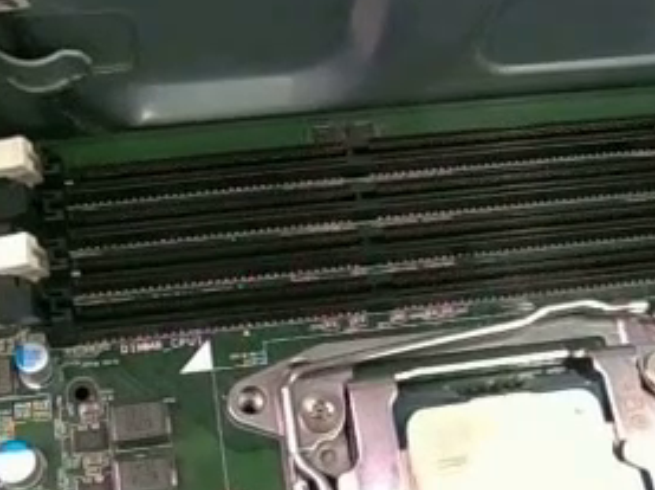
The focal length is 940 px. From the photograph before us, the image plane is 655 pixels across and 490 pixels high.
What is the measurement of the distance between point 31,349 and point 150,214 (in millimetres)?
37

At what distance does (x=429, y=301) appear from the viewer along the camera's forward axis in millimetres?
193

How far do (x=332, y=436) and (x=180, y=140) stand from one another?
7.2cm

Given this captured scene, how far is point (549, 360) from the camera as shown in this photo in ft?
0.610

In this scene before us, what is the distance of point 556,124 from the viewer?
0.690 ft

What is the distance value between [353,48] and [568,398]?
0.082m

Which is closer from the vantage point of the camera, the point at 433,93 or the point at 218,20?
the point at 218,20

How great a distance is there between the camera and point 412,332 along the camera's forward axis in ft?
0.624

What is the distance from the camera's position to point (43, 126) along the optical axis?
0.643 feet

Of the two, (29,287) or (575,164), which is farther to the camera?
(575,164)

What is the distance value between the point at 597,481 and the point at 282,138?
9.5cm

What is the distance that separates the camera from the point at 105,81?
0.193 meters

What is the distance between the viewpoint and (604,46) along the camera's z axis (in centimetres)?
20.9

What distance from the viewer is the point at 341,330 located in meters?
0.189

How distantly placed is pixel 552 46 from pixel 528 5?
0.017m

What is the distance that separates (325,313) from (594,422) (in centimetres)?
5.6

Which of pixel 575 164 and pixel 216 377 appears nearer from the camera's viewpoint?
pixel 216 377

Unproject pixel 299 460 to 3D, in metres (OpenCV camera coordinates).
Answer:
(-0.005, 0.040, 0.173)

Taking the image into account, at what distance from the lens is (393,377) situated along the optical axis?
0.181 metres

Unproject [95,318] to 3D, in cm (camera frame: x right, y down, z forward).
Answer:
(-4.5, 1.4, 17.9)

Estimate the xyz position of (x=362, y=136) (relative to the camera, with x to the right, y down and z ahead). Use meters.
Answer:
(0.007, -0.023, 0.207)
